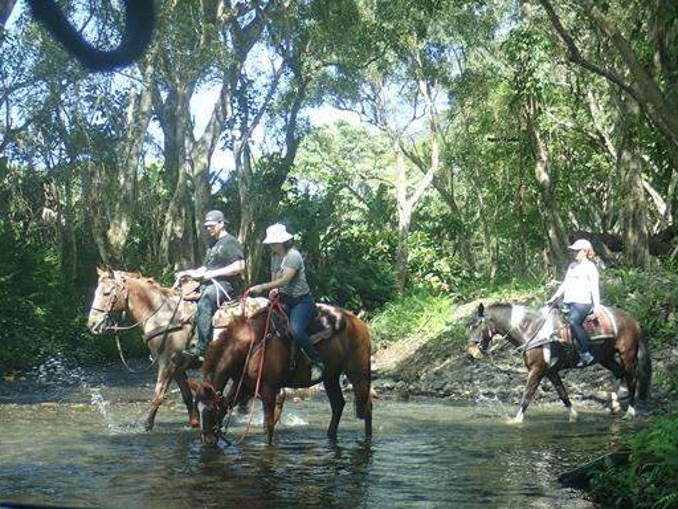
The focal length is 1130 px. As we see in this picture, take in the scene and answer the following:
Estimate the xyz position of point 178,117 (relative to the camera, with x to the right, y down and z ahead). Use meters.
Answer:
(-4.54, -3.87, 31.99)

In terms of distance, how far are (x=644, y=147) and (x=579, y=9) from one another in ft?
13.0

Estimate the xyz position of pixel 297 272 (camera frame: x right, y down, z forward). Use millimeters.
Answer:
(-487, 209, 13189)

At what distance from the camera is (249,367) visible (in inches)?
519

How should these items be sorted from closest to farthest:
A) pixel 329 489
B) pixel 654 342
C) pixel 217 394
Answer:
1. pixel 329 489
2. pixel 217 394
3. pixel 654 342

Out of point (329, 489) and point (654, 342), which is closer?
point (329, 489)

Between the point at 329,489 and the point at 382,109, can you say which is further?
the point at 382,109

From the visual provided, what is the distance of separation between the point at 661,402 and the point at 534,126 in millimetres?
11609

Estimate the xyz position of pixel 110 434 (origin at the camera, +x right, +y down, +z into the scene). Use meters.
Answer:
(-2.95, 2.32, 14.61)

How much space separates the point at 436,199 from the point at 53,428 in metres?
45.5

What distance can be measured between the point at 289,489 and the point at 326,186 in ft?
129

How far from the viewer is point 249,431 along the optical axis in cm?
1514

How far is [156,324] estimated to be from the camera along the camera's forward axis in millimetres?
14983

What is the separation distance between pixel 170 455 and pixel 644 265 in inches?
671

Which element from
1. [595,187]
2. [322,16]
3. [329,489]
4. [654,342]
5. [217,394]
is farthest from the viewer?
[595,187]

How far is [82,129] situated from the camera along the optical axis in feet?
89.1

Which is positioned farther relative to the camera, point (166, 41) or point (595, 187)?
point (595, 187)

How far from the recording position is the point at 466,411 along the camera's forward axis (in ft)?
59.8

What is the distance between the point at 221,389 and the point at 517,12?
29.0 m

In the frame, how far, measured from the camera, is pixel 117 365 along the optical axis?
27586 millimetres

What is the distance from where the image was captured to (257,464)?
11907mm

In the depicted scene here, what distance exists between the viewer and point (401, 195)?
42885 mm

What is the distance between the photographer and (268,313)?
13249mm
